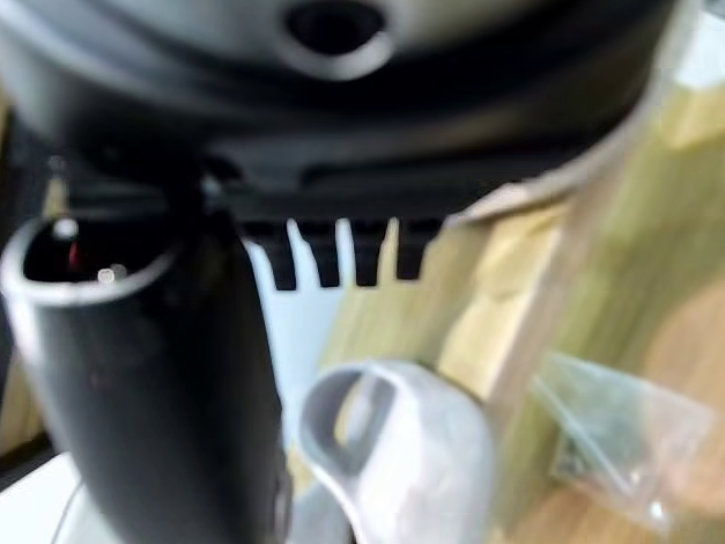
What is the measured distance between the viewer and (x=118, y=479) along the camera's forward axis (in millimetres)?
64

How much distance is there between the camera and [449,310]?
0.205m

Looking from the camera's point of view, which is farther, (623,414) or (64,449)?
(623,414)

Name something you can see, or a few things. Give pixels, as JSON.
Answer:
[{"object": "pale slipper", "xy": [394, 457]}]

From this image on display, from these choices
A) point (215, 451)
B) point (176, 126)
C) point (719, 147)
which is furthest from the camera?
point (719, 147)

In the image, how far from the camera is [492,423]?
0.150 m

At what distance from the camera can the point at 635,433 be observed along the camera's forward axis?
24.0 cm

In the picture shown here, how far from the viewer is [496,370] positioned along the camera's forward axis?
154mm

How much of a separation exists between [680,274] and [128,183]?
0.325 meters

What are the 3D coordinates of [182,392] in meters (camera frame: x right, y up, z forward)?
(-0.033, -0.022, 0.062)

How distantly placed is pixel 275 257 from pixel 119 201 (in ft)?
0.165

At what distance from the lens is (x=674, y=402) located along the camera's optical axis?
225mm

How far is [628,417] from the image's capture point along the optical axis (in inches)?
9.77

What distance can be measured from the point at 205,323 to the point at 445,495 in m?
0.149

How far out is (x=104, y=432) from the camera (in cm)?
6.0

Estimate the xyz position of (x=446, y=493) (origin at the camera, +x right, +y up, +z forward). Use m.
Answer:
(0.039, -0.102, 0.155)

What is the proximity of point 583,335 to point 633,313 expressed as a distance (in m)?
0.043

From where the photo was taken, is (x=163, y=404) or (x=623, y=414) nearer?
(x=163, y=404)
